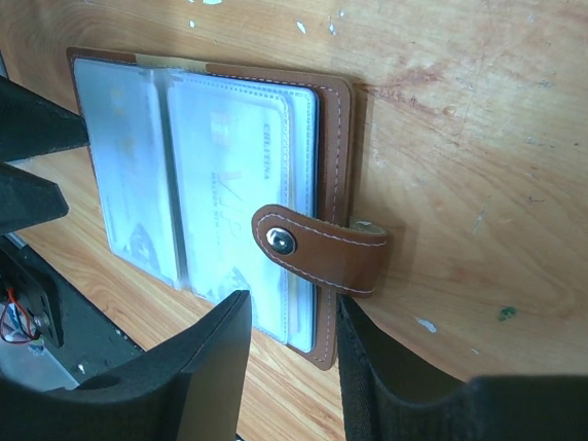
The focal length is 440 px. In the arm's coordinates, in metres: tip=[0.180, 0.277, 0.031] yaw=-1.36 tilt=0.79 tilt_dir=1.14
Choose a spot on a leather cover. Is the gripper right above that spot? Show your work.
Leather cover: pixel (331, 86)
Going straight down, the gripper lands at: (303, 293)
Error right in the image ≈ 0.008 m
Error up in the image ≈ 0.069 m
Image right, in the arm's axes = (cos(yaw), sin(yaw)) = (cos(-1.36), sin(-1.36)) = (0.209, -0.978)
Image up, in the arm's axes = (-sin(yaw), cos(yaw)) = (0.978, 0.209)
Move = error right × image right + error up × image up = 0.008 × (0.209, -0.978) + 0.069 × (0.978, 0.209) = (0.069, 0.007) m
Target = tip + move = (0.180, 0.277) + (0.069, 0.007) = (0.249, 0.284) m
Distance to move = √(0.069² + 0.007²) = 0.069 m
Lined up (within 0.02 m)? 0.069 ≥ 0.02, so no
